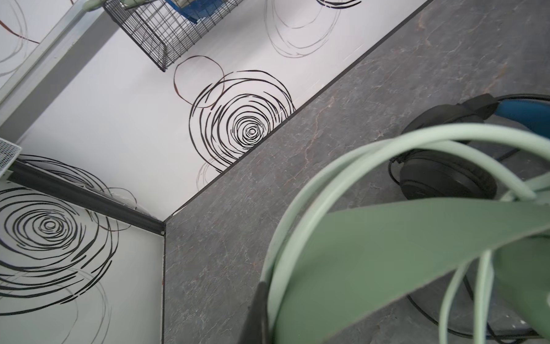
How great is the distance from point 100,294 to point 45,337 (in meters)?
0.103

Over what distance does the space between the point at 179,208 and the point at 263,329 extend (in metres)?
0.701

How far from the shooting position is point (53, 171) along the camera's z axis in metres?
0.512

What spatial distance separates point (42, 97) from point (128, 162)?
0.660 ft

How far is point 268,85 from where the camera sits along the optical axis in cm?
56.8

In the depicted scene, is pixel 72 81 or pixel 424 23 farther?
pixel 424 23

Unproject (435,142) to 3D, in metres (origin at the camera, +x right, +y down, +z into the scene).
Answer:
(0.061, -0.010, 0.078)

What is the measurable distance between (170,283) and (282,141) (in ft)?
1.467

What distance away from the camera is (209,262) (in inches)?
19.14

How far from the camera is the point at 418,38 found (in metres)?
0.495

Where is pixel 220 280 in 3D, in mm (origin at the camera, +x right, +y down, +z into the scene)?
(-118, 220, 445)

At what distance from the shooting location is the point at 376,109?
457 mm

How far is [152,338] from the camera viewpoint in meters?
0.492

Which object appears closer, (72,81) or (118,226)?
(72,81)

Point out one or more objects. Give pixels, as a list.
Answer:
- green headband (396, 250)

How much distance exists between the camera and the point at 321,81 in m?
0.606

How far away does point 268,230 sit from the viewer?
17.52 inches
